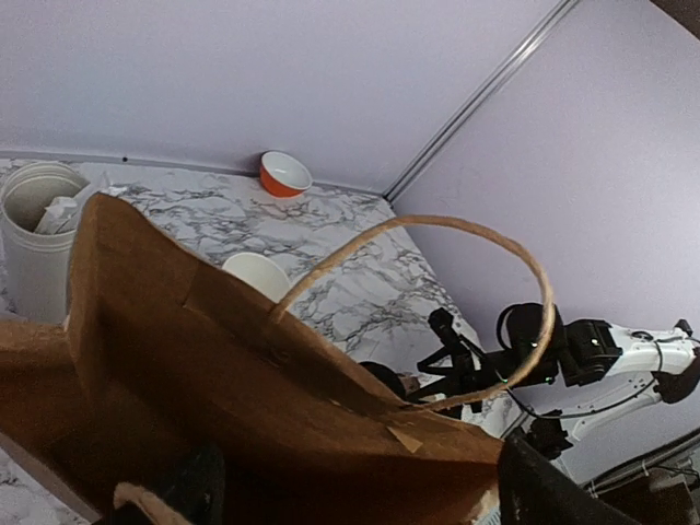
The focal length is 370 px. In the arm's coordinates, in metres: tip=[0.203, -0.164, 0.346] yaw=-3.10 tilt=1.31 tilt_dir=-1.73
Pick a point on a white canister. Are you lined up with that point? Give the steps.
White canister: at (37, 259)
Spot straight below the gripper: (164, 521)
Error right in the picture ≈ -0.203 m
Error up in the picture ≈ 0.163 m
Picture right, in the arm's axes = (cos(yaw), sin(yaw)) = (cos(-3.10), sin(-3.10)) = (-0.999, -0.042)
Picture up, in the arm's axes = (-sin(yaw), cos(yaw)) = (0.042, -0.999)
Move = error right × picture right + error up × picture up = -0.203 × (-0.999, -0.042) + 0.163 × (0.042, -0.999) = (0.210, -0.154) m
Goal = tip + move = (0.203, -0.164) + (0.210, -0.154) = (0.413, -0.318) m
Length of the move = √(0.210² + (-0.154)²) = 0.260 m
Lined up (within 0.02 m)? 0.260 ≥ 0.02, so no
